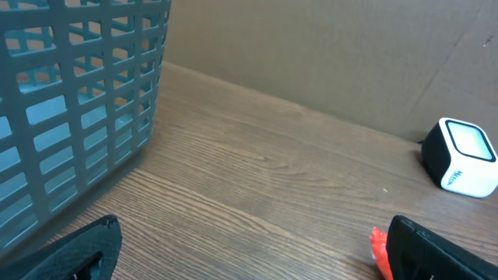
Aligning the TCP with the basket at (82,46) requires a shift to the left.
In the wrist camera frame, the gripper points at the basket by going up.
